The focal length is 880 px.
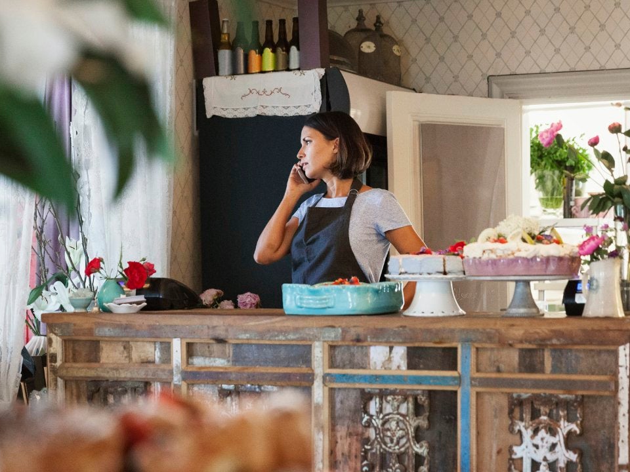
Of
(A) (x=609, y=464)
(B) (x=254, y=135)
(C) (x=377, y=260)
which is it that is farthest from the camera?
(B) (x=254, y=135)

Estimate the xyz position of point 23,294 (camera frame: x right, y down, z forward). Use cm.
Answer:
(-105, 21, 318)

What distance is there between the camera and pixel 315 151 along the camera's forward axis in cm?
300

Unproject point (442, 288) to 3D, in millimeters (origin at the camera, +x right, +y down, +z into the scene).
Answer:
(371, 152, 2566)

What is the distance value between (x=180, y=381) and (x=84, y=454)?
251 cm

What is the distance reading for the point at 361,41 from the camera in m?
4.87

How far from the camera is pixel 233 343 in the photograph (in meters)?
2.72

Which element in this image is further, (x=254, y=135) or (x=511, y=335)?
(x=254, y=135)

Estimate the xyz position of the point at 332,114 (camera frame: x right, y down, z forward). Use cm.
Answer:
(6, -42, 301)

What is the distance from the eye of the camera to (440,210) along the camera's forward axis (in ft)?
15.5

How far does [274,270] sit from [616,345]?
7.20 feet

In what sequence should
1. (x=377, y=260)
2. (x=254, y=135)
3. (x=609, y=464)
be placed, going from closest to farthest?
(x=609, y=464)
(x=377, y=260)
(x=254, y=135)

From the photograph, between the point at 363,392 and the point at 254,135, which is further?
the point at 254,135

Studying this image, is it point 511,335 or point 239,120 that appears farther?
point 239,120

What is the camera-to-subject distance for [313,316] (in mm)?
2617

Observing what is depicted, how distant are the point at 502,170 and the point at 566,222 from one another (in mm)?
678

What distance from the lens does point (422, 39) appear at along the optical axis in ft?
16.9

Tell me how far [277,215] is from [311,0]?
155 cm

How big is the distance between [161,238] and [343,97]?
42.7 inches

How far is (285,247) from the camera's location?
3.13 meters

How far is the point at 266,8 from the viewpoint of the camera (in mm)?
5082

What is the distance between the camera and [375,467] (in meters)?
2.57

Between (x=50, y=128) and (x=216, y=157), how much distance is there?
4282 millimetres
